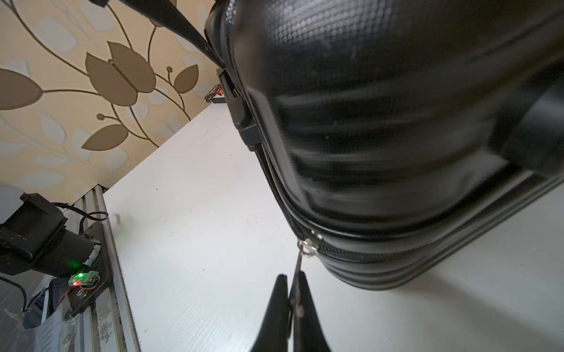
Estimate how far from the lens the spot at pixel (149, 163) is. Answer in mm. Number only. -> 576
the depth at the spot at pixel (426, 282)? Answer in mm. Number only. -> 177
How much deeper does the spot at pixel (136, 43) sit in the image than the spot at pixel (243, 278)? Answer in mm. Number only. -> 336
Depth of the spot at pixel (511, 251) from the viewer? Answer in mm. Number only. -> 168
